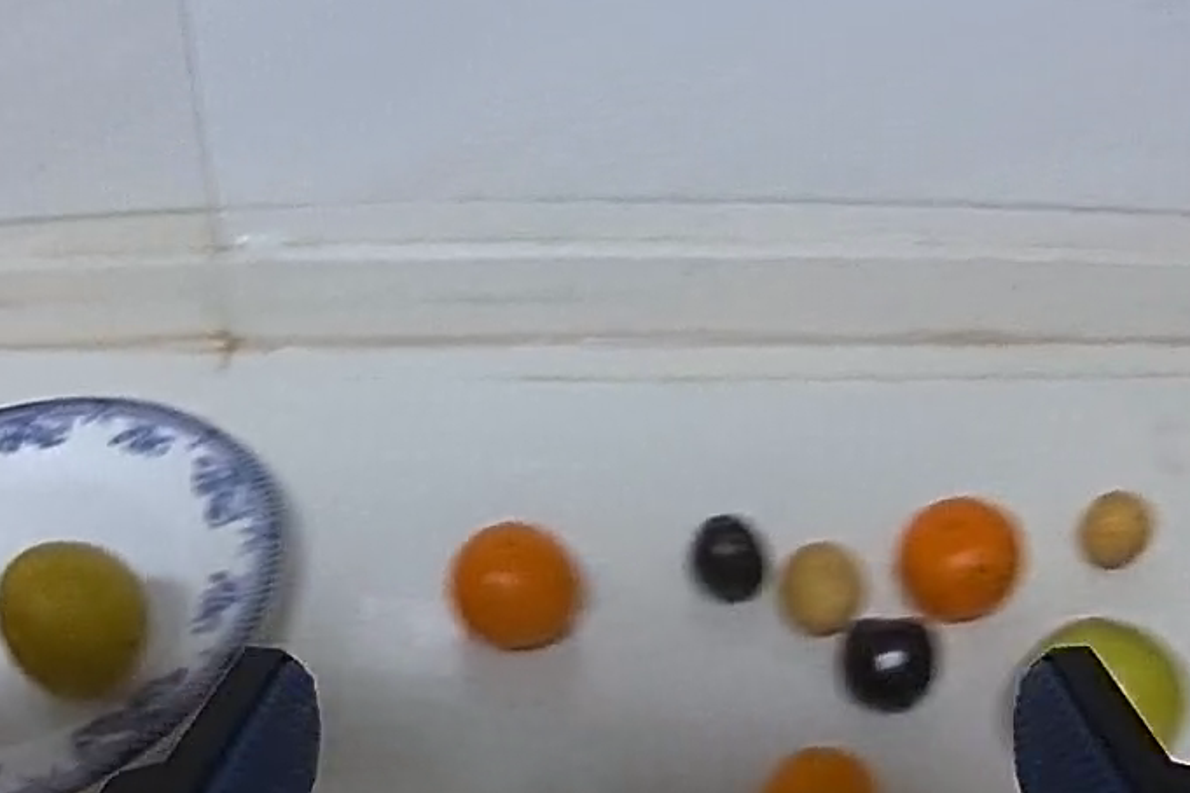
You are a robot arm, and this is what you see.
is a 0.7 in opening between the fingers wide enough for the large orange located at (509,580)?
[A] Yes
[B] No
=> B
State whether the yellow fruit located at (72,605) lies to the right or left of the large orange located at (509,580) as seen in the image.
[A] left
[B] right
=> A
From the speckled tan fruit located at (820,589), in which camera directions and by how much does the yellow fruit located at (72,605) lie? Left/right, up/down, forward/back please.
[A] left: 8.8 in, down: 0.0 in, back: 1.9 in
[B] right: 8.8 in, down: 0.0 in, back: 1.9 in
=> A
